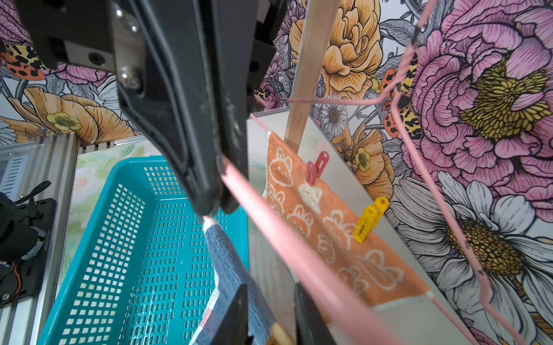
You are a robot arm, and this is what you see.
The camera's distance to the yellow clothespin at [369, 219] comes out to 0.198 m.
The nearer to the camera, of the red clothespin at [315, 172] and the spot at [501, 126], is the red clothespin at [315, 172].
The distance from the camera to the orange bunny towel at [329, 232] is 0.279 m.
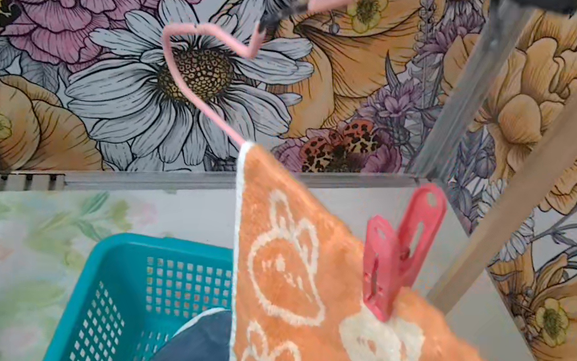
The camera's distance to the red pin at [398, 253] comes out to 0.148 m.
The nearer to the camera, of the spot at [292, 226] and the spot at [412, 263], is the spot at [412, 263].
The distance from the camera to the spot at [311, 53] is 0.654 m.
